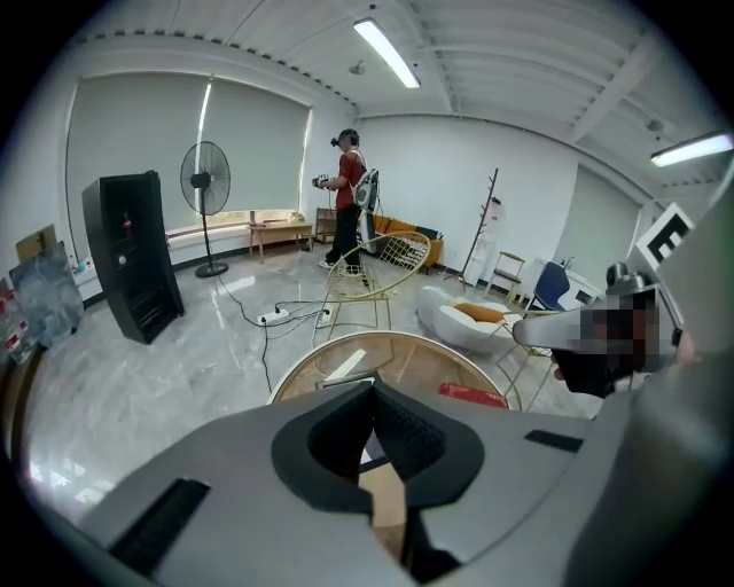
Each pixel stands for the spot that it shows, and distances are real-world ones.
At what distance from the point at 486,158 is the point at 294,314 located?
3.375m

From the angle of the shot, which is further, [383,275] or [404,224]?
[404,224]

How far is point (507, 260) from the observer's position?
2243mm

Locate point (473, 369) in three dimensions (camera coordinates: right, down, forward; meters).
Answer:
(0.327, 0.236, 0.475)

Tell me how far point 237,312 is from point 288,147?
274.2cm

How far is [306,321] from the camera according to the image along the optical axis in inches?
48.12

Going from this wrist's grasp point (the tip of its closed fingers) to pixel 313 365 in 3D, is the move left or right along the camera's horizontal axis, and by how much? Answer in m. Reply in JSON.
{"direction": "left", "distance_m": 0.157}

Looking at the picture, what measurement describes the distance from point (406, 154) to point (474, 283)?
2.544m

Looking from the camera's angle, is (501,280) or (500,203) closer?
(500,203)

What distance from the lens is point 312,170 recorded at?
2621 mm

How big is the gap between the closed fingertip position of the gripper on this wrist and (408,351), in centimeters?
47.2

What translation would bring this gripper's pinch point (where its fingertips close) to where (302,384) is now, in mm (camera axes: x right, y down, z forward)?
(-174, 168, 274)

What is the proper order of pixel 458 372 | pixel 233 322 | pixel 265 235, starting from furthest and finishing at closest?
pixel 265 235 → pixel 233 322 → pixel 458 372

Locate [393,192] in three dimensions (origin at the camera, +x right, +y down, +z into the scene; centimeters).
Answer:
(45.4, -191.7, 291.6)

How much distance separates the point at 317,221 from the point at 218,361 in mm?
2948

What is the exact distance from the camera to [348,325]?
49.63 inches

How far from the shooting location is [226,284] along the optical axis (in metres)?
1.441

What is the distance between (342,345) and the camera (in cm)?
50.7

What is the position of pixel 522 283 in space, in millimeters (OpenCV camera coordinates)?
(2472, -186, 2264)

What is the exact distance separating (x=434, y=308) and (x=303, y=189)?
2967mm

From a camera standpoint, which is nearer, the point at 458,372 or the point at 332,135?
the point at 458,372

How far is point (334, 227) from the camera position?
3.491 metres

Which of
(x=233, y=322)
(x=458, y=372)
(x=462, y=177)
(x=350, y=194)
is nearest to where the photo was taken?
(x=458, y=372)

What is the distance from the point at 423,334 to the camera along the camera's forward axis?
4.245 feet

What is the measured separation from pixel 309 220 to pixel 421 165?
7.417 feet

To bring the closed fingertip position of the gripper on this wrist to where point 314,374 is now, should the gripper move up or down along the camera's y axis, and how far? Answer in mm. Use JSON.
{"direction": "down", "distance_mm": 156}

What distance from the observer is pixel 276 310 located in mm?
1202
